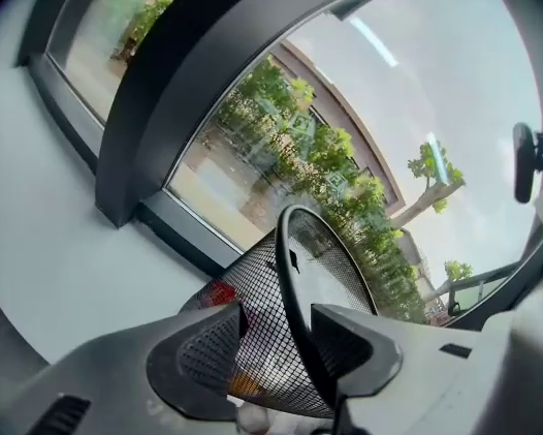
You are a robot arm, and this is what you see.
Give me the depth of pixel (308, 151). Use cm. 33.4 cm.
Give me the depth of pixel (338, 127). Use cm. 31.7 cm.
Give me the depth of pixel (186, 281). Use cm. 24.5 cm.
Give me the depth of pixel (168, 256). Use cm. 25.2 cm.
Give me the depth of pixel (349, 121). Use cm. 31.3 cm.
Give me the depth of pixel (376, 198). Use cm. 36.9 cm.
